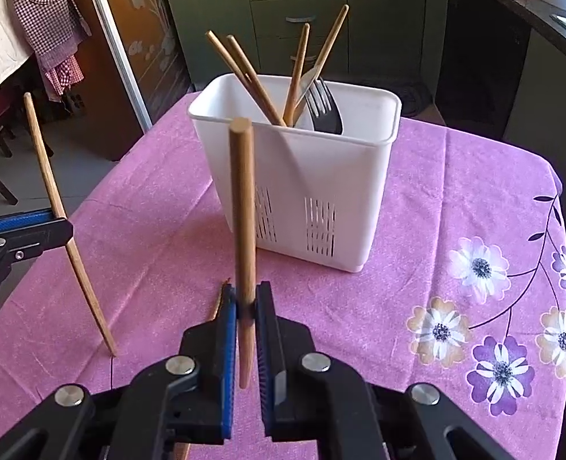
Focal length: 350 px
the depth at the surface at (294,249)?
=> Approximately 32cm.
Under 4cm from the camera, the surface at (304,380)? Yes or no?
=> no
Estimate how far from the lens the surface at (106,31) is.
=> 99cm from the camera.
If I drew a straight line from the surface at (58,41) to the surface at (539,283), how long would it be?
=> Roughly 146cm in a straight line.
